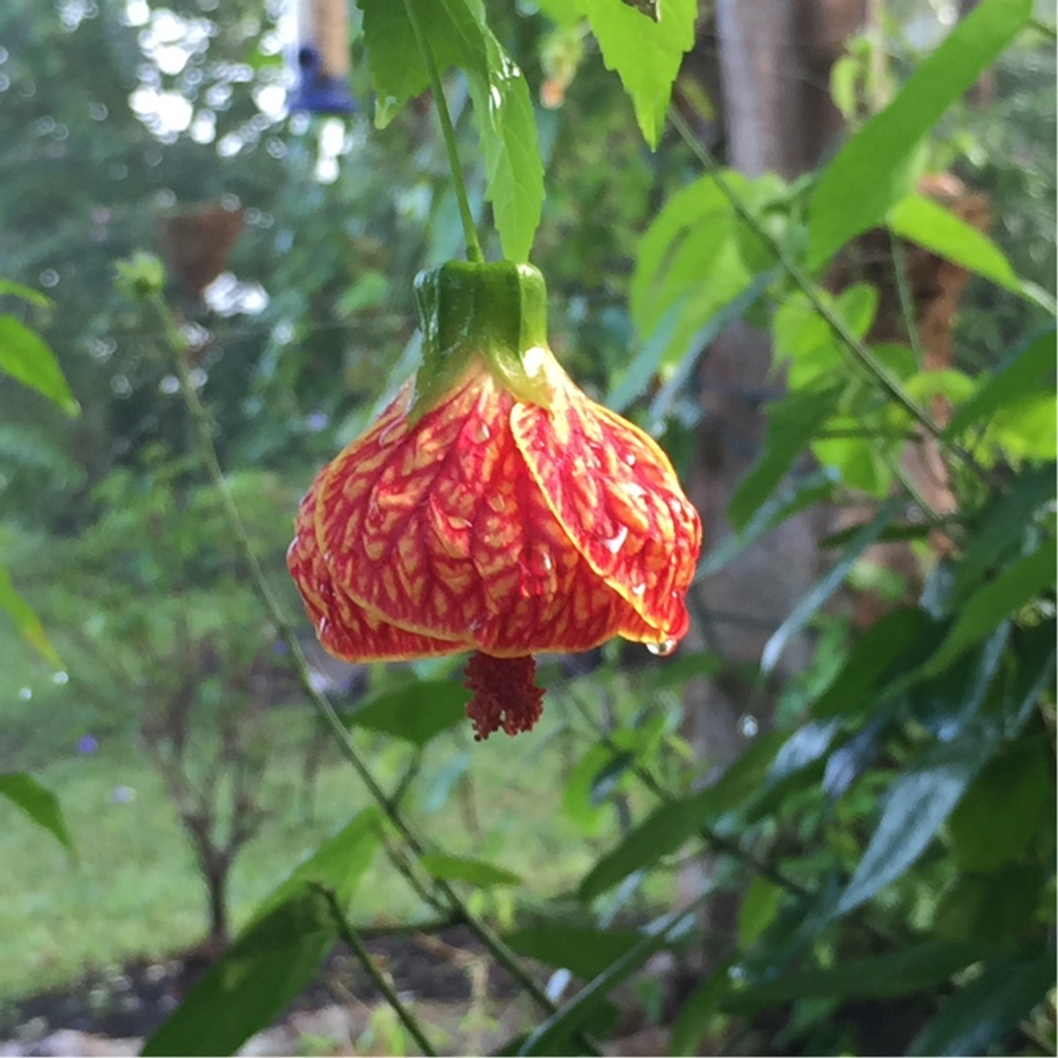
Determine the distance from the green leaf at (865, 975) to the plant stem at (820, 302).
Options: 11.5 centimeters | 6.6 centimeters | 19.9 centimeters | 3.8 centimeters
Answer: 11.5 centimeters
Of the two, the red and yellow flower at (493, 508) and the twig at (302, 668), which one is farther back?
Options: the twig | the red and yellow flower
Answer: the twig
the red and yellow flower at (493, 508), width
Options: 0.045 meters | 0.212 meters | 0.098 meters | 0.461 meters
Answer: 0.045 meters
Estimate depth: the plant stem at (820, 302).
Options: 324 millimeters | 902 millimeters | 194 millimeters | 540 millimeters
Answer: 324 millimeters
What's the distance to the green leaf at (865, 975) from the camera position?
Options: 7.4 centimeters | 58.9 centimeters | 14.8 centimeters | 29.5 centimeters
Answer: 29.5 centimeters
